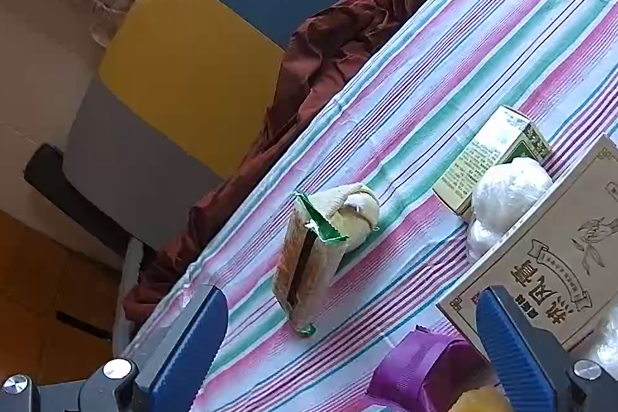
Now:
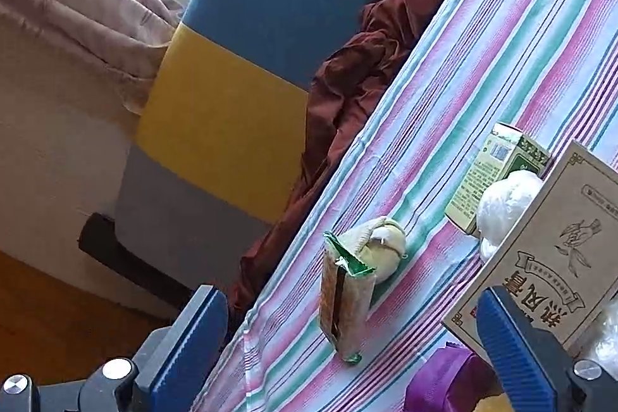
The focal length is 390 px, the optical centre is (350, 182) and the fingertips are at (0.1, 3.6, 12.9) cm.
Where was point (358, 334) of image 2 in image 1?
[317, 304]
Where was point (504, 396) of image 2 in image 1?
[496, 392]
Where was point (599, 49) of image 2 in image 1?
[613, 56]
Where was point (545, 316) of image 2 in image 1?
[551, 311]
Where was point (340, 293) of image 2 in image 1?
[306, 258]
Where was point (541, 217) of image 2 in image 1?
[561, 207]
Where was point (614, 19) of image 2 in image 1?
out of view
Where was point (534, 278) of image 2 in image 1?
[545, 270]
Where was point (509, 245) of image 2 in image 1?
[524, 231]
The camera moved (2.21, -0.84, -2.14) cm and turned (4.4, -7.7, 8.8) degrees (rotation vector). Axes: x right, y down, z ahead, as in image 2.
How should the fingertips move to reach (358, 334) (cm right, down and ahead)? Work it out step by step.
Same point in image 1: (317, 304)
Lens distortion: small
Without the rotation = (317, 304) rotated by (-4.4, 7.7, -8.8) degrees = (391, 337)
Shift in x = 391 - 358 = 33 px
Pixels from centre = 391 - 350 = 41 px
Depth = (focal length × move right - pixels from centre × move ahead) / shift = (390 × 2.21 - 41 × (-2.14)) / 33 = (861.9 - (-87.74)) / 33 = 949.64 / 33 = 28.8 cm
Right of the camera ≈ 0.6 cm
Down from the camera ≈ 11.9 cm
From the fingertips = (right, down, depth) - fingertips = (0.6, 11.9, 28.8) - (0.1, 3.6, 12.9) = (0.5, 8.3, 15.9) cm
Between the fingers? no
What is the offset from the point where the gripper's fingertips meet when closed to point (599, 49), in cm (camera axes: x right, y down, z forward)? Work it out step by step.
Same point in image 1: (613, 56)
Lens distortion: too large to triangulate
Estimated depth ≈ 20.8 cm
Right of the camera ≈ 16.4 cm
Down from the camera ≈ -8.8 cm
From the fingertips = (right, down, depth) - fingertips = (16.4, -8.8, 20.8) - (0.1, 3.6, 12.9) = (16.3, -12.4, 7.9) cm
Between the fingers? no
